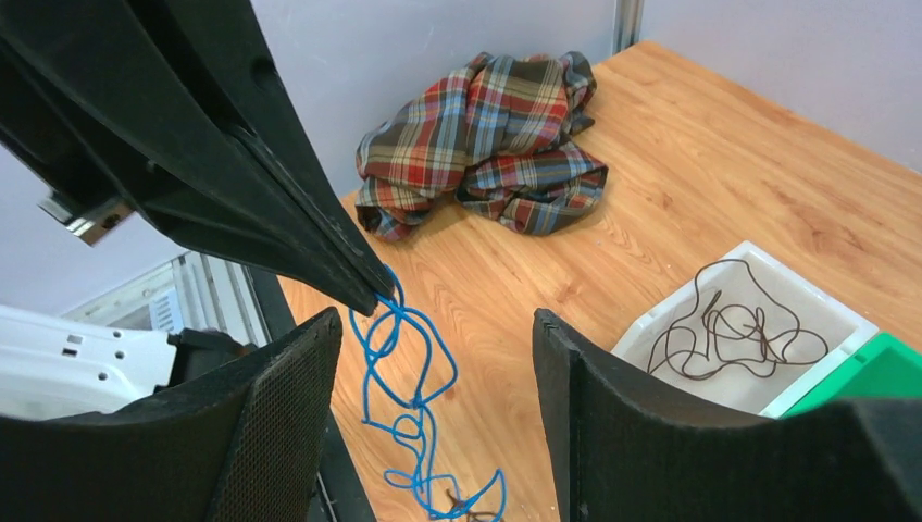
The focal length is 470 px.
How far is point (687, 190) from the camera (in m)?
0.581
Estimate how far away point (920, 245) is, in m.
0.484
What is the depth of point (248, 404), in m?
0.081
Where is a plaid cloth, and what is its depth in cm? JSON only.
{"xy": [475, 141], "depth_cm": 55.5}
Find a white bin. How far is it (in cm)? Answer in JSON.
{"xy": [737, 390], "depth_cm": 42.8}
